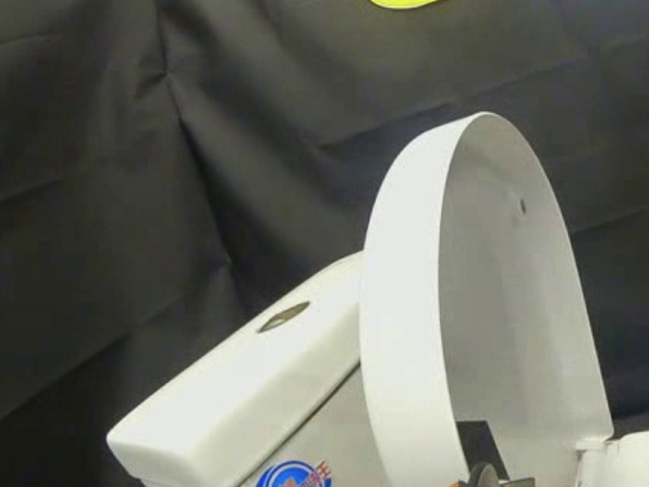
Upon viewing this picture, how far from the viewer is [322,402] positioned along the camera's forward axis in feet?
0.920

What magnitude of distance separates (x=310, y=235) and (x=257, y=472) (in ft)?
2.972

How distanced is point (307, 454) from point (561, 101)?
93.8cm

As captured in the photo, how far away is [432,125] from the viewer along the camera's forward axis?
100.8 cm

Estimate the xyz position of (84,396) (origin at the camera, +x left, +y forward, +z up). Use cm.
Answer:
(49.8, 86.7, -31.2)

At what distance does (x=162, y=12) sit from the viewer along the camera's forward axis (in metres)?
1.203

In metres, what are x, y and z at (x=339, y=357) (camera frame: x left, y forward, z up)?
(-0.007, 0.305, -0.081)

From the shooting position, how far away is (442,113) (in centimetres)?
99.8

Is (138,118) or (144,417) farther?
(138,118)

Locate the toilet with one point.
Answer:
[570, 449]

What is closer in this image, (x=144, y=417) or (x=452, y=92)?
(x=144, y=417)

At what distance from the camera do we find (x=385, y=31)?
1023mm

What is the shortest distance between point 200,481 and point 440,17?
3.517ft

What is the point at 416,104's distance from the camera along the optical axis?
3.329ft

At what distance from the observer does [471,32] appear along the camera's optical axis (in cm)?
95.8

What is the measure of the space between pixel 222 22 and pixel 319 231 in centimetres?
65.4

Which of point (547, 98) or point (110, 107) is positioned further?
point (110, 107)

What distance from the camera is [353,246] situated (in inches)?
44.11
